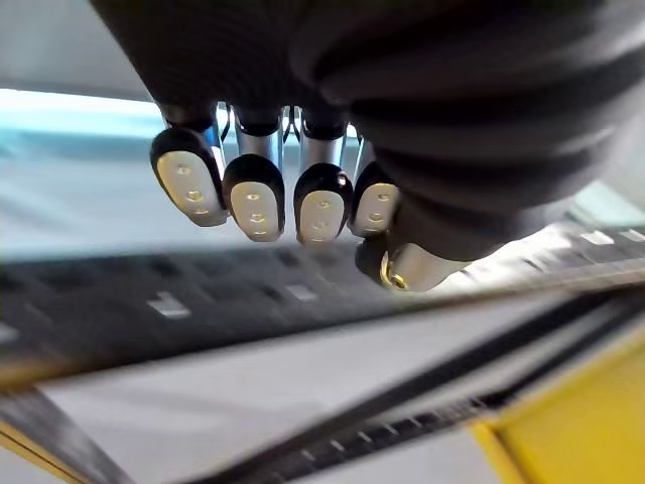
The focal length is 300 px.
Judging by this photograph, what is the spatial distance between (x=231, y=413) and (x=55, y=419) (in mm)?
91

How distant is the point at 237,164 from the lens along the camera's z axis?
105 mm

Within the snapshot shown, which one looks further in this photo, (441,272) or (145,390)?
(145,390)

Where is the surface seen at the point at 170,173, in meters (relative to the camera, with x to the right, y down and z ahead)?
(-0.052, -0.025, 0.099)

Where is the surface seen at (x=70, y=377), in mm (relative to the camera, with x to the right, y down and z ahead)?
(-116, 56, 135)

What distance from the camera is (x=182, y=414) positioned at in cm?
18.5

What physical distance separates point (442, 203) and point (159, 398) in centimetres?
18.1

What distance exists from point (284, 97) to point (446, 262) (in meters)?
0.067

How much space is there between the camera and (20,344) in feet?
0.407

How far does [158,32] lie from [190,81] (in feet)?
0.041

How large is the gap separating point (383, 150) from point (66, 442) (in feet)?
0.727

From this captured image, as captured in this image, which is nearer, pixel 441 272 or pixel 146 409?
pixel 441 272

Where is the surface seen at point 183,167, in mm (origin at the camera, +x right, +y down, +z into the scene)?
(-47, -27, 98)

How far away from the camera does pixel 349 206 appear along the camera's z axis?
11.0cm

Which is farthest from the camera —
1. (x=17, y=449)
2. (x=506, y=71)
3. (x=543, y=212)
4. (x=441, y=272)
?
(x=17, y=449)

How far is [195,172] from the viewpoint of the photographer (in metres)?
0.101

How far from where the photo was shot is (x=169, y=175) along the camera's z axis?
0.100 meters

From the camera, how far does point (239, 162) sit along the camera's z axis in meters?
0.105

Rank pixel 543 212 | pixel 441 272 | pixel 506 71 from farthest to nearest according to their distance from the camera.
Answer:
pixel 441 272 → pixel 543 212 → pixel 506 71

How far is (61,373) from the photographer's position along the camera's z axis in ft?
0.423

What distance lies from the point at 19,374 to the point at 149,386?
0.177 feet

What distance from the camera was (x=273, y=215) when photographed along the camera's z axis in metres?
0.122

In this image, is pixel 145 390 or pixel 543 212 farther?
pixel 145 390
